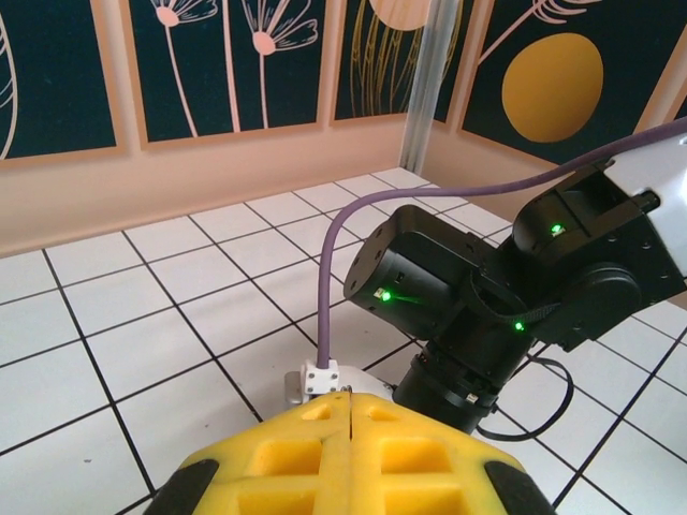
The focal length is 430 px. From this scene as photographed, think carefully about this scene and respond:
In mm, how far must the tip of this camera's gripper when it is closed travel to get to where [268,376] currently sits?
353

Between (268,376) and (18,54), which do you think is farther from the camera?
(18,54)

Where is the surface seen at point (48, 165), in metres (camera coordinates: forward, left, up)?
(0.553, 0.385, 0.124)

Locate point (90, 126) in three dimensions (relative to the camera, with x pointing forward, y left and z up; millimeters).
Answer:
(562, 335, 179)

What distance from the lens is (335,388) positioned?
26.6 cm

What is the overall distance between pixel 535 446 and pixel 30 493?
420 mm

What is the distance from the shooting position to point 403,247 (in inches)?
9.33

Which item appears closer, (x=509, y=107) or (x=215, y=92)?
(x=215, y=92)

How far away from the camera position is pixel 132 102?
0.581m

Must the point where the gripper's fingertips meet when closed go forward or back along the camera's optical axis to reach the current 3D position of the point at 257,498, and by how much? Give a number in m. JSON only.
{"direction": "back", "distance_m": 0.034}

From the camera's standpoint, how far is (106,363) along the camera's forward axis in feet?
1.374

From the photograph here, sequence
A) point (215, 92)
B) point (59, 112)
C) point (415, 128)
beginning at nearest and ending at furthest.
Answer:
point (59, 112)
point (215, 92)
point (415, 128)

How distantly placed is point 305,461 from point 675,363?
2.008ft

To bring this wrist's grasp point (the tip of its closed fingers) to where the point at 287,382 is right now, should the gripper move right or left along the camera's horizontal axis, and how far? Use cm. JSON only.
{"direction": "left", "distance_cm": 3.6}

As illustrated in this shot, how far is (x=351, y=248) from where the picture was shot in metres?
0.651

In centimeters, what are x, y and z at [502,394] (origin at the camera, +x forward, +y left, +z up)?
(44.3, -16.9, -14.1)

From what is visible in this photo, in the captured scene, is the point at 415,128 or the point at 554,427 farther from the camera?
the point at 415,128

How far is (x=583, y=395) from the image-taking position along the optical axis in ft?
1.489

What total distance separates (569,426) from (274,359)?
0.304 m

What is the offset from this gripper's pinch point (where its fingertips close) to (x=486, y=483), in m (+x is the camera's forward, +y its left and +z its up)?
(-0.035, -0.019, 0.003)

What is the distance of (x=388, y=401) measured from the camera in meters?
0.086

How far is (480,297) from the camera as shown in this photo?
0.775 feet

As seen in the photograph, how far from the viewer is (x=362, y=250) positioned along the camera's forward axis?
28.8 cm

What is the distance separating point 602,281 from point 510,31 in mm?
721

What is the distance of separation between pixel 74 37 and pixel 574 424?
2.328 ft

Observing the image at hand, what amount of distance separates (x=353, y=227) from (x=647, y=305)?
1.663ft

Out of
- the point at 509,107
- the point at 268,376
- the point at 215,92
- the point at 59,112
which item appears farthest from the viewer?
the point at 509,107
